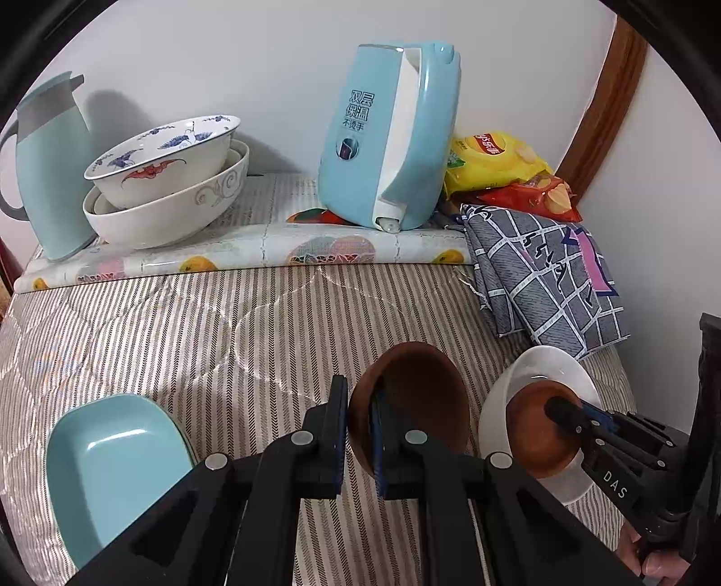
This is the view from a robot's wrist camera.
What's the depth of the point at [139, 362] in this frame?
~17.4 cm.
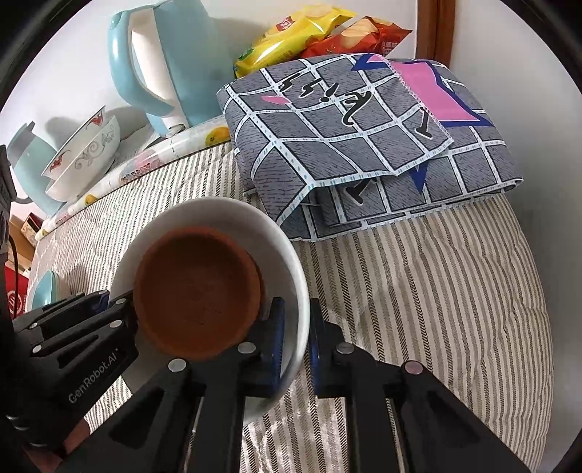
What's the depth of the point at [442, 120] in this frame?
~15.0 cm.
